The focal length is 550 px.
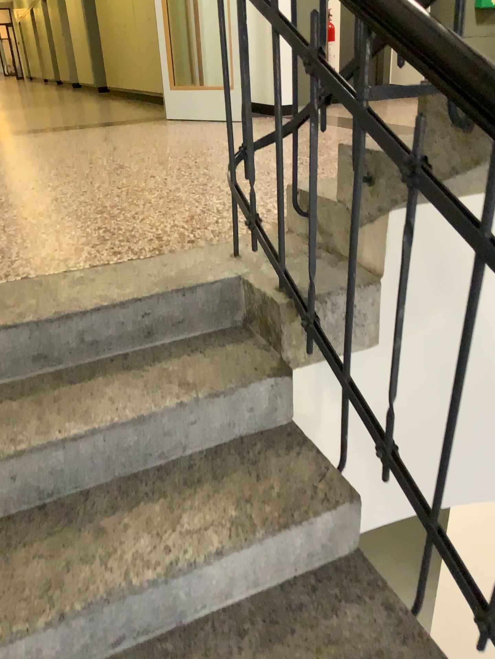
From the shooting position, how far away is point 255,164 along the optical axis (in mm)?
2182

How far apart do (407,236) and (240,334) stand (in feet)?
2.25

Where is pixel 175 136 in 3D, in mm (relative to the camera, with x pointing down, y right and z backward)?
(-1420, -542, -4172)

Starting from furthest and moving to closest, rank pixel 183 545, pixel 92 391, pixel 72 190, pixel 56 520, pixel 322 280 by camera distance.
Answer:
pixel 72 190 > pixel 322 280 > pixel 92 391 > pixel 56 520 > pixel 183 545

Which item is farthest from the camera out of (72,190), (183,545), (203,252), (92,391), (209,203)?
(72,190)

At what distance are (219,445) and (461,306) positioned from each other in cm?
81

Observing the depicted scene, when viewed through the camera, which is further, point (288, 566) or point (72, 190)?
point (72, 190)

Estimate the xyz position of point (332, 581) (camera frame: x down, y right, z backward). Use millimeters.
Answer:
(547, 182, -1152)

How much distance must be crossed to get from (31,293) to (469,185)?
1.12m

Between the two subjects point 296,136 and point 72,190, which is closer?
point 296,136

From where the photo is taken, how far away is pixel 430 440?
177 cm

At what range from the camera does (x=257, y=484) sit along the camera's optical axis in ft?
3.97

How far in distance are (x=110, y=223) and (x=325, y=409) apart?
1.11 meters

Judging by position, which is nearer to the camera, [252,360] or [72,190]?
[252,360]

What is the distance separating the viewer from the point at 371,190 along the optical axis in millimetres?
1409

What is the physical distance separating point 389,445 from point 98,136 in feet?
13.1

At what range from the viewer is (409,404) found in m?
1.69

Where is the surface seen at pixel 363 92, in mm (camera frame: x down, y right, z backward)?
(-399, 203, -948)

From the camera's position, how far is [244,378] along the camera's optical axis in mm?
1337

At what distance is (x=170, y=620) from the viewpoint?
1.06 meters

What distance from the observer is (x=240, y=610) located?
1.11 meters

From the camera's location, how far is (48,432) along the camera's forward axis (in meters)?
1.16

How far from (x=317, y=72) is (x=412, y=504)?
0.83 m
